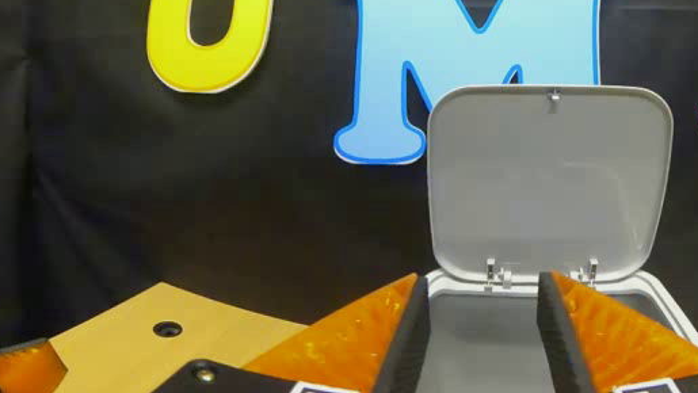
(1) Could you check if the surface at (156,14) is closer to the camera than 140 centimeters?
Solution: yes
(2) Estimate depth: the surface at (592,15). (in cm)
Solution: 38.1 centimeters, roughly.
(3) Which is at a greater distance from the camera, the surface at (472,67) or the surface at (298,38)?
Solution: My answer is the surface at (298,38).
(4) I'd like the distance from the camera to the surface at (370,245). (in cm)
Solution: Roughly 59.4 centimeters.
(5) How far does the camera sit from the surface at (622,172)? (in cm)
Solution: It's roughly 26.8 centimeters from the lens.
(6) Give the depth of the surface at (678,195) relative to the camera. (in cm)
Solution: Approximately 43.9 centimeters.
